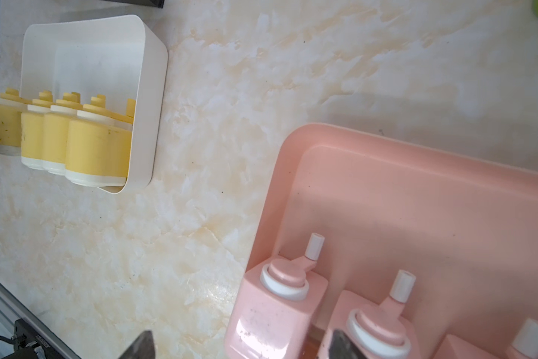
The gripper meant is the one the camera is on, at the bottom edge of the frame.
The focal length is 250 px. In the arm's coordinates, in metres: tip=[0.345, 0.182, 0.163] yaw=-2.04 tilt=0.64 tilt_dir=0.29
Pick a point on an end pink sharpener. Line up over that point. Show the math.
End pink sharpener: pixel (280, 295)
Where the gripper would land: (299, 284)
Gap right in the image ≈ -0.011 m
Gap up in the image ≈ -0.005 m
Image right, in the arm's axes = (cos(yaw), sin(yaw)) = (cos(-2.04), sin(-2.04)) = (-0.452, -0.892)
Image up, in the arm's axes = (-sin(yaw), cos(yaw)) = (0.892, -0.452)
Move = gap right · image right + gap up · image up = -0.011 · (-0.452, -0.892) + (-0.005) · (0.892, -0.452) = (0.001, 0.012) m
Goal = tip + move = (0.345, 0.182) + (0.001, 0.012) = (0.346, 0.194) m
Length of the move = √(0.001² + 0.012²) = 0.012 m
Lined up before the move (within 0.02 m)? 0.012 < 0.02, so yes
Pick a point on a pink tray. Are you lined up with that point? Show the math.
Pink tray: pixel (497, 232)
Where the gripper would land: (299, 284)
Gap right in the image ≈ 0.119 m
Gap up in the image ≈ 0.035 m
Image right, in the arm's axes = (cos(yaw), sin(yaw)) = (cos(-2.04), sin(-2.04)) = (-0.452, -0.892)
Image up, in the arm's axes = (-sin(yaw), cos(yaw)) = (0.892, -0.452)
Move = gap right · image right + gap up · image up = 0.119 · (-0.452, -0.892) + 0.035 · (0.892, -0.452) = (-0.023, -0.122) m
Goal = tip + move = (0.345, 0.182) + (-0.023, -0.122) = (0.322, 0.060) m
Length of the move = √((-0.023)² + (-0.122)²) = 0.124 m
Lined up (within 0.02 m)? 0.124 ≥ 0.02, so no
